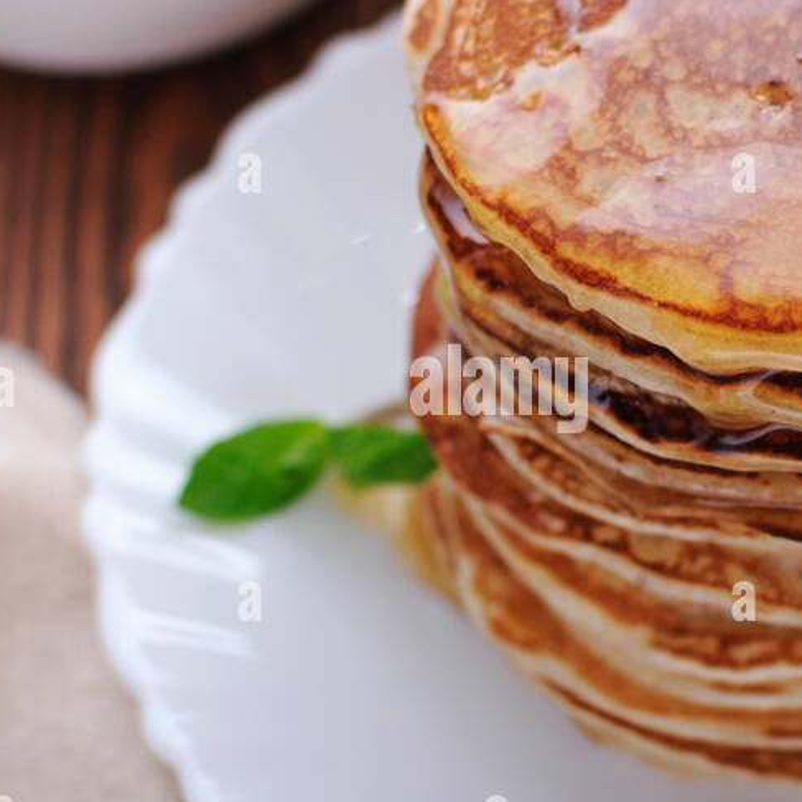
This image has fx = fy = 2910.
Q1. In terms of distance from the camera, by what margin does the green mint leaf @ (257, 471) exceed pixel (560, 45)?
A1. 0.06 m.

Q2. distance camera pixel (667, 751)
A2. 0.43 m.

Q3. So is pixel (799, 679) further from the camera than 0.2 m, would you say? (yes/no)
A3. Yes.

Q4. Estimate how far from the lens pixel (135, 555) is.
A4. 0.45 m.

